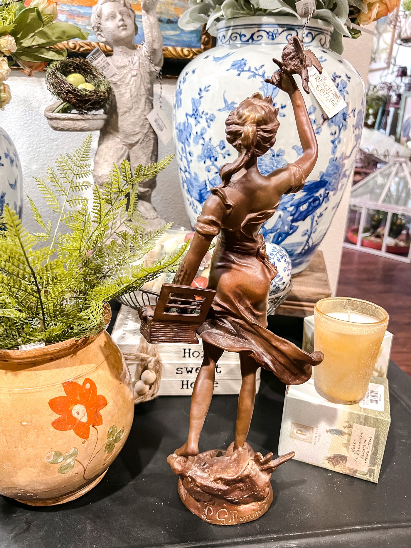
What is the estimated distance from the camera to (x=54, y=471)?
0.41 meters

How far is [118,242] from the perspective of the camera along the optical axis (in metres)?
0.85

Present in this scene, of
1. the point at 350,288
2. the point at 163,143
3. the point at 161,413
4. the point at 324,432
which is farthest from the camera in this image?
the point at 350,288

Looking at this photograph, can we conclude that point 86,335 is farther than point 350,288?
No

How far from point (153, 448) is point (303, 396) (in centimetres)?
22

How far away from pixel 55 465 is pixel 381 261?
94.7 inches

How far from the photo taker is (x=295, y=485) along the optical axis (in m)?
0.54

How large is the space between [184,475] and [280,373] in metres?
0.16

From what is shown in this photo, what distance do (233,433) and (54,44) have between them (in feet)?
2.41

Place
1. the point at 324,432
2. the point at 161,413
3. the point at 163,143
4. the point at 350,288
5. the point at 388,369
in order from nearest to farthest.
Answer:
the point at 324,432, the point at 161,413, the point at 388,369, the point at 163,143, the point at 350,288

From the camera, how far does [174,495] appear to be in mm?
512

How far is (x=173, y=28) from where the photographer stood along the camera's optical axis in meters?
1.00

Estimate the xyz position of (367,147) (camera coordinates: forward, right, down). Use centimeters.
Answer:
(249, 95, -74)

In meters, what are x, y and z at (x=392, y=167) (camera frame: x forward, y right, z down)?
(2.48, 1.09, -0.62)

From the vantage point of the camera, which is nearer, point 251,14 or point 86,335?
point 86,335

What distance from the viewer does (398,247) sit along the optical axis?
98.0 inches

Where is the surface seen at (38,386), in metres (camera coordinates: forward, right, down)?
(0.40, -0.16, 0.11)

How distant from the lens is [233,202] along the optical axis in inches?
15.3

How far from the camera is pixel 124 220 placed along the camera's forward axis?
18.3 inches

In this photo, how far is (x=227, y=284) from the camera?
0.42 meters

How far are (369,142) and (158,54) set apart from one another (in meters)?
1.93

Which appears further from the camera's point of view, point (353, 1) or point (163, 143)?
point (163, 143)

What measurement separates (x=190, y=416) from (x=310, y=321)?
322mm
